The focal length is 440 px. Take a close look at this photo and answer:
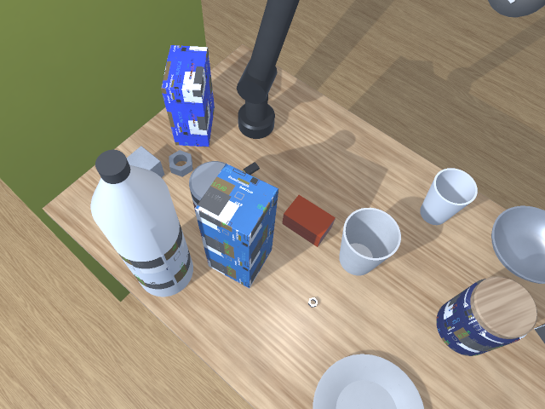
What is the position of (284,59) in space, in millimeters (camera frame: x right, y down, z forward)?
(59, -692, 2110)

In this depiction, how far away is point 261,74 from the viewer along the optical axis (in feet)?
2.259

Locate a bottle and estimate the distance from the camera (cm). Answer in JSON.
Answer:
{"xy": [141, 224], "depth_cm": 46.8}

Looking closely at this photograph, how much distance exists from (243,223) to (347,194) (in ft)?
1.011

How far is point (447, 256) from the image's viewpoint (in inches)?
28.76

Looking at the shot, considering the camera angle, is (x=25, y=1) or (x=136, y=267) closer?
(x=136, y=267)

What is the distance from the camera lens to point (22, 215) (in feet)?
5.493

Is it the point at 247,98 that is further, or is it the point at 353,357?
the point at 247,98

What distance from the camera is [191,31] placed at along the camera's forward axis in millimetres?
979

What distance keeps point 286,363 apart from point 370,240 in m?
0.229

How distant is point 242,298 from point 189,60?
1.272ft

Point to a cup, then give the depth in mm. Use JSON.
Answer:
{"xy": [452, 191], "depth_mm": 735}

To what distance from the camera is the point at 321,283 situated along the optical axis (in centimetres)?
69.9

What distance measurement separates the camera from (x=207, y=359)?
25.12 inches

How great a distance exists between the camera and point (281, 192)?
2.531ft

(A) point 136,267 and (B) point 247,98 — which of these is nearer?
(A) point 136,267

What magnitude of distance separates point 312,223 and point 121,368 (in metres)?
1.053

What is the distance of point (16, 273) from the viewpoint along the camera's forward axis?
1.567 metres

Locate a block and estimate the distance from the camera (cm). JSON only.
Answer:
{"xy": [307, 220], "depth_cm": 70.7}

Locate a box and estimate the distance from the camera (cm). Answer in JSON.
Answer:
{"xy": [238, 223], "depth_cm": 51.7}

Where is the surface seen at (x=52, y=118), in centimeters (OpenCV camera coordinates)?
(-40.9, -15.9, 80.6)
